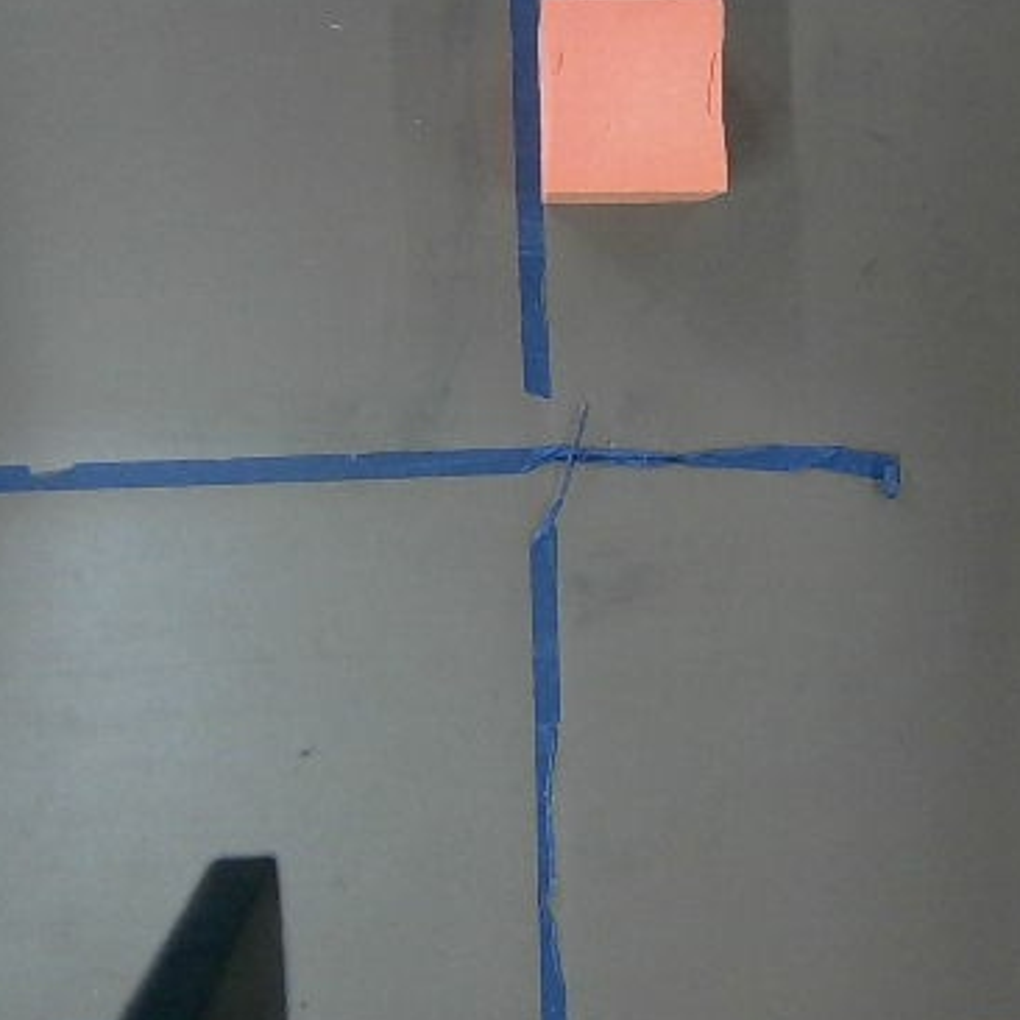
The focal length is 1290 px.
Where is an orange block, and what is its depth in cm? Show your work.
Position in the image: (631, 62)
Opposite edges: (542, 98), (720, 98)
Size in pixels = 720 - 542 = 178 px
True size ≈ 5.8 cm
Depth = focal length · true size / size in pixels = 1290 · 5.8 / 178 = 42.0 cm
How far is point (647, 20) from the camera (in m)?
0.418
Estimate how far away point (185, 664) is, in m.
0.490
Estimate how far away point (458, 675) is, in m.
0.493
